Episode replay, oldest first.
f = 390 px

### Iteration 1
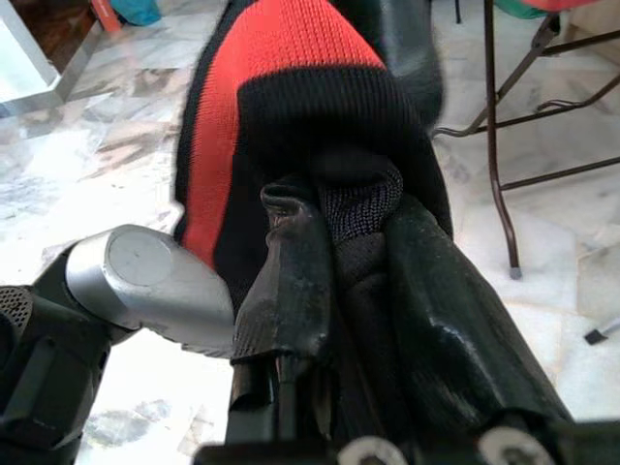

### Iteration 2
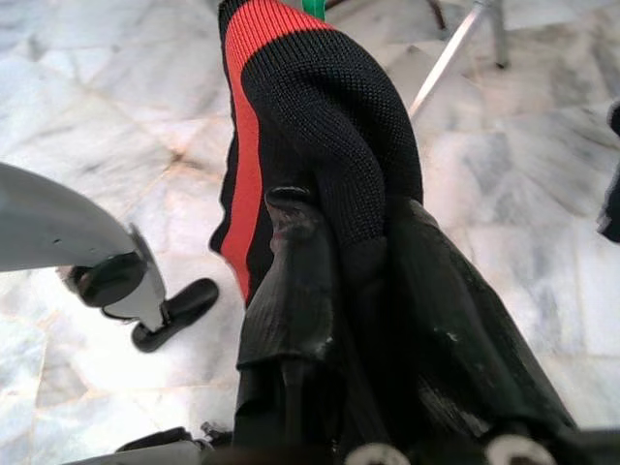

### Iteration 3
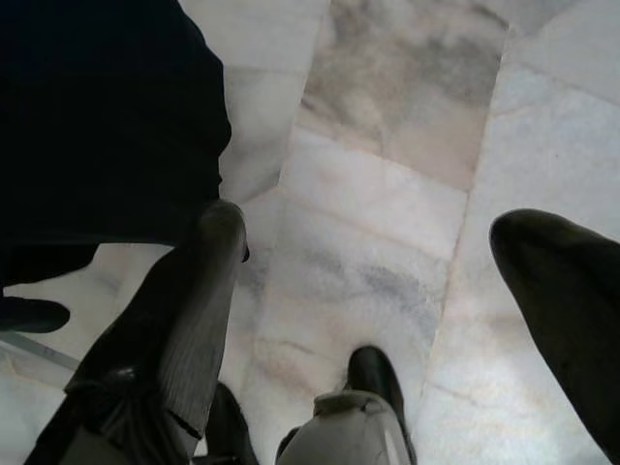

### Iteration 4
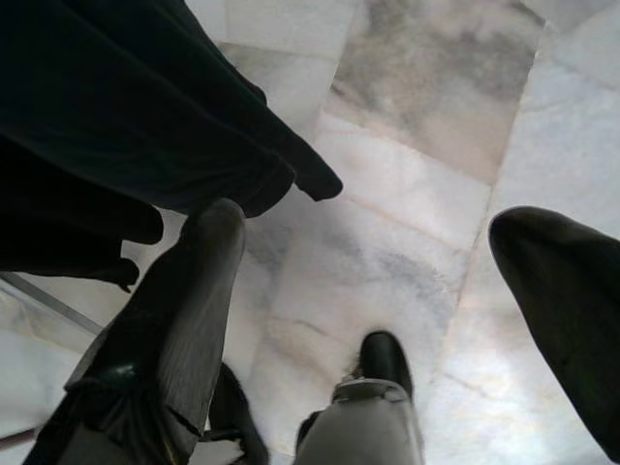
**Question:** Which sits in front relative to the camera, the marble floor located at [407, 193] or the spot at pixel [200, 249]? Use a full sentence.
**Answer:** Weighing the marble floor located at [407, 193] against the spot at pixel [200, 249] for camera distance, the nearer is the spot at pixel [200, 249].

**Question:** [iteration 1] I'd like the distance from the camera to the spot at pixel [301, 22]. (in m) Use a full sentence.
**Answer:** The camera depth at the spot at pixel [301, 22] is 0.081 meters.

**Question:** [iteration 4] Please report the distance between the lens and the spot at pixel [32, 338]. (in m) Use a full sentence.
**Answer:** The spot at pixel [32, 338] appears at a camera distance of 0.709 meters.

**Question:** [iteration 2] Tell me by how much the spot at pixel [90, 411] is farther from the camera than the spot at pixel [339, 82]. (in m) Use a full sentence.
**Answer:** From the viewpoint, the spot at pixel [90, 411] is farther than the spot at pixel [339, 82] by approximately 0.688 meters.

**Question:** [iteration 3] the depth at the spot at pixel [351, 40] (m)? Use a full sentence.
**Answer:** The depth of the spot at pixel [351, 40] is 0.646 meters.

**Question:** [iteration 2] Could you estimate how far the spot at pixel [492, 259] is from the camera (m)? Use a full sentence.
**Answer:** Relative to the camera, the spot at pixel [492, 259] sits at a depth of 0.841 meters.

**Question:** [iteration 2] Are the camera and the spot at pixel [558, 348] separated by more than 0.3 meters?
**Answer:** yep

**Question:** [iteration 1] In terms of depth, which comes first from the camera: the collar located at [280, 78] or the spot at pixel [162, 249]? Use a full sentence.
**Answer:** From the camera's viewpoint, the closer of the collar located at [280, 78] and the spot at pixel [162, 249] is the collar located at [280, 78].

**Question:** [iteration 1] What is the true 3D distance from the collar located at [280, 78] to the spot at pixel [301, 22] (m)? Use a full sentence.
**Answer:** Measured in 3D, the distance from the collar located at [280, 78] to the spot at pixel [301, 22] is 0.014 meters.

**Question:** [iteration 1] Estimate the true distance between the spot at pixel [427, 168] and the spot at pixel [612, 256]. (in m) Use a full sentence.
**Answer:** Taking depth into account, the spot at pixel [427, 168] and the spot at pixel [612, 256] are 1.131 meters apart.

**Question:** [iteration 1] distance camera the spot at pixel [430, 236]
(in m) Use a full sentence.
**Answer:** The range from the camera to the spot at pixel [430, 236] is 0.069 meters.

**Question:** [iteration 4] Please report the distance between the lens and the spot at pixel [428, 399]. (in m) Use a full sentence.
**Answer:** The spot at pixel [428, 399] is at a depth of 0.574 meters.

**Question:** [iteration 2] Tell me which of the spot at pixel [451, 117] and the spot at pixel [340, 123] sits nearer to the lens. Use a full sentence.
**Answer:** Between the spot at pixel [451, 117] and the spot at pixel [340, 123], the lens is nearest to the spot at pixel [340, 123].

